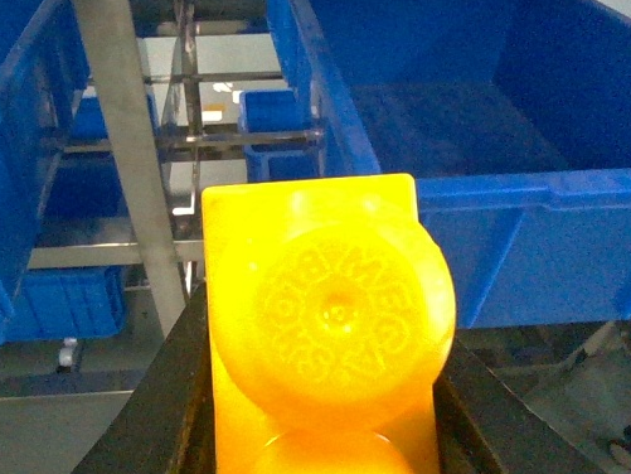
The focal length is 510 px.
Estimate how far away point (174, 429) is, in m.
0.061
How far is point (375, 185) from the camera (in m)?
0.072
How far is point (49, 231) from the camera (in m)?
0.548
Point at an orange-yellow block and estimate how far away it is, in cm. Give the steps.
Pixel: (324, 323)
Endpoints: (210, 337), (455, 325)
Size in the image = sqrt((455 - 210)^2 + (337 - 325)^2) = 245 px
True size ≈ 3.2 cm
Distance from the camera = focal length * true size / size in the image = 510 * 3.2 / 245 = 6.7 cm
